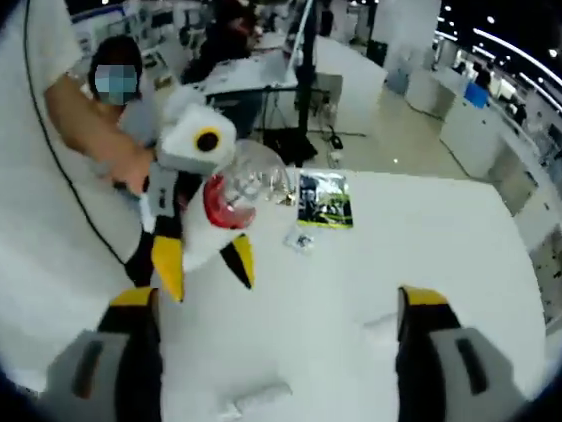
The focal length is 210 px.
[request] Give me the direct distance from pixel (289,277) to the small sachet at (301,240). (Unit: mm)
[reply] About 80 millimeters.
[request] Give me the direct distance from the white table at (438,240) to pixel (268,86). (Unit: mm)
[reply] About 558 millimeters.
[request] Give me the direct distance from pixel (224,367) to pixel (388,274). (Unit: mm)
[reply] About 336 millimeters.
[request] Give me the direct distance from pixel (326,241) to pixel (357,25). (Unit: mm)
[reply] About 5479 millimeters.
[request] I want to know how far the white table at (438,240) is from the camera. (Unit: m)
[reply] About 0.400 meters.
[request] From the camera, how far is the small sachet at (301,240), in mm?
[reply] About 402 millimeters.
